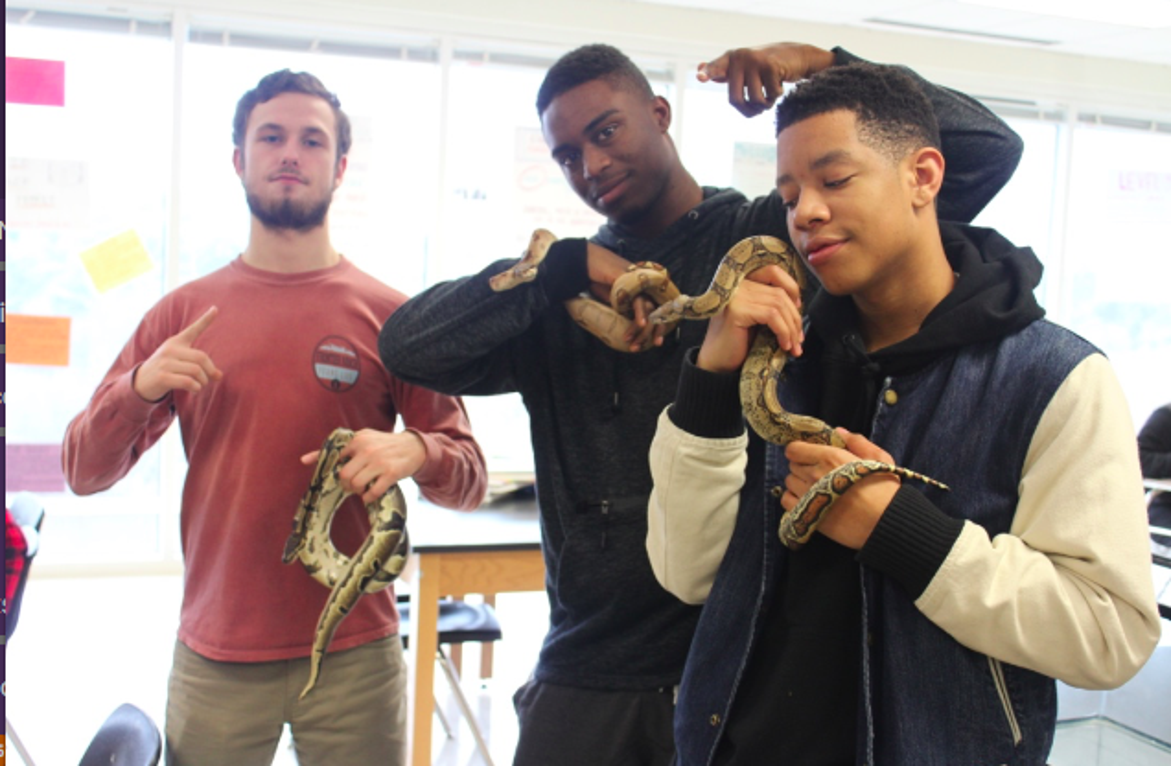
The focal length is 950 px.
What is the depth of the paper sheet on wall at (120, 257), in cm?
411.7
